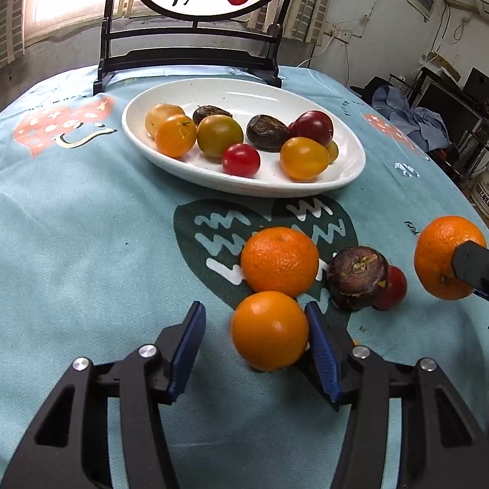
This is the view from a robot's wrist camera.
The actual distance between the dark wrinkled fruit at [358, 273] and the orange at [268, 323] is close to 0.070 meters.
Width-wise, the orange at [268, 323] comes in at 0.035 meters.
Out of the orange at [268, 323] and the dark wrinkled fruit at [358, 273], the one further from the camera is the dark wrinkled fruit.
